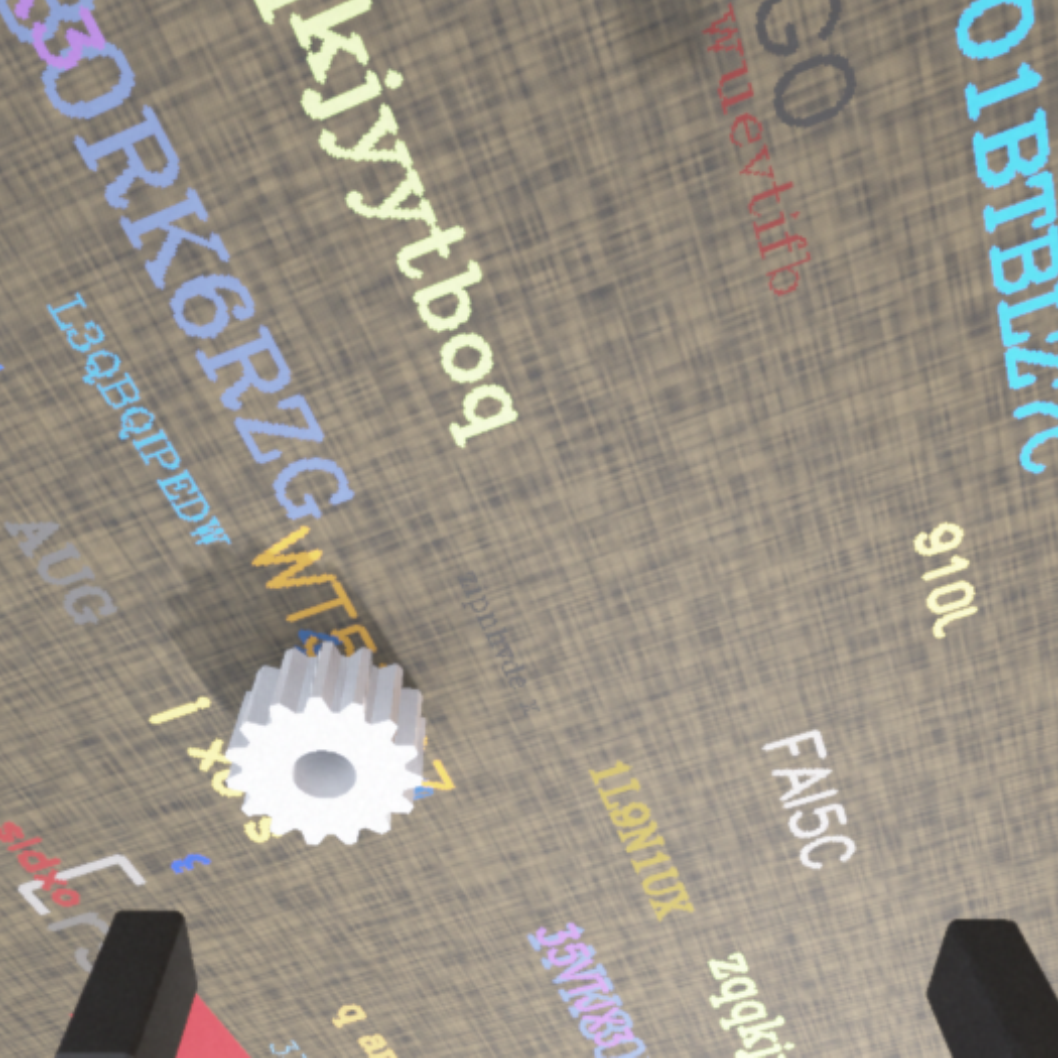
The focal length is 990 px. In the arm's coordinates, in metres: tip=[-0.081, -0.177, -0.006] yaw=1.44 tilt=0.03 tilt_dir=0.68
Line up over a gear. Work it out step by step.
Gear: at (335, 720)
Spot straight below the gripper: (538, 644)
Offset right in the picture: about -0.037 m
Offset up in the picture: about -0.005 m
Picture right, in the arm's axes = (cos(yaw), sin(yaw)) = (cos(1.44), sin(1.44)) = (0.130, 0.991)
Picture up, in the arm's axes = (-sin(yaw), cos(yaw)) = (-0.991, 0.130)
Move = offset right * picture right + offset up * picture up = -0.037 * (0.130, 0.991) + (-0.005) * (-0.991, 0.130) = (0.000, -0.037) m
Target = tip + move = (-0.081, -0.177) + (0.000, -0.037) = (-0.081, -0.214) m
Distance to move = sqrt(0.000^2 + (-0.037)^2) = 0.037 m
Lined up already (within 0.02 m)? 0.037 >= 0.02, so no
